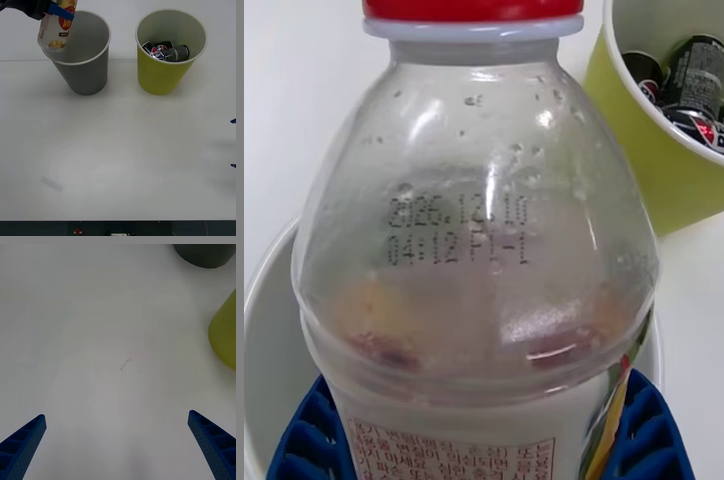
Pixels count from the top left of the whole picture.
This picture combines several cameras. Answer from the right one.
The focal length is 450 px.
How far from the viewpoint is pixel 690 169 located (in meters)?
0.286

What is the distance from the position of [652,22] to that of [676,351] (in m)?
0.316

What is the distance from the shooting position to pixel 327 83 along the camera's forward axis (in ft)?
1.546

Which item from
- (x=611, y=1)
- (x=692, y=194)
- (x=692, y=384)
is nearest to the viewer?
(x=611, y=1)

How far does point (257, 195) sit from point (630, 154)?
0.338 metres

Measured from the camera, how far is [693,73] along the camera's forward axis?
0.379 m

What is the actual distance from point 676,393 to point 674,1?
0.362 m

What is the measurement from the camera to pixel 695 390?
44.8 centimetres

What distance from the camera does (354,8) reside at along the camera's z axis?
0.503 meters

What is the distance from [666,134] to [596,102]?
0.074 meters

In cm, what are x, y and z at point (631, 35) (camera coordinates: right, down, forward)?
(13.2, -18.3, 39.5)

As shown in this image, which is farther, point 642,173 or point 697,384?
point 697,384

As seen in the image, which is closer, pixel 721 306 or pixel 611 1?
pixel 611 1

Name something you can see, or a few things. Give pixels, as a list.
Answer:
- bottle (477, 229)

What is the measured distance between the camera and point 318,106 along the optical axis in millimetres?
462

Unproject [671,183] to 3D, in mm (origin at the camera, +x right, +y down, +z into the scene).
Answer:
(131, -40, 314)

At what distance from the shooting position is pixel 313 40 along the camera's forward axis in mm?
486

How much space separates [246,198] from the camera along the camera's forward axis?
0.428 meters
